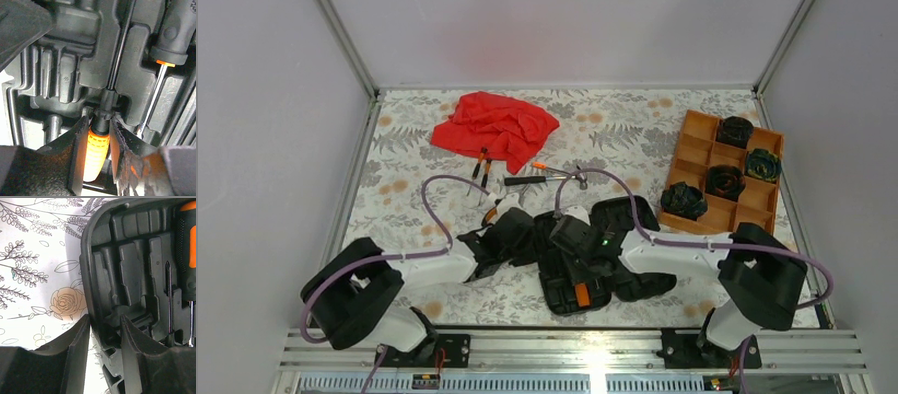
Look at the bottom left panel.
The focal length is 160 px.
**how far is the black tool case @ (130, 263) in front of gripper along the direction its pointing**
0.9 inches

**Is the black tool case @ (130, 263) leftward or rightward of the gripper?**
Right

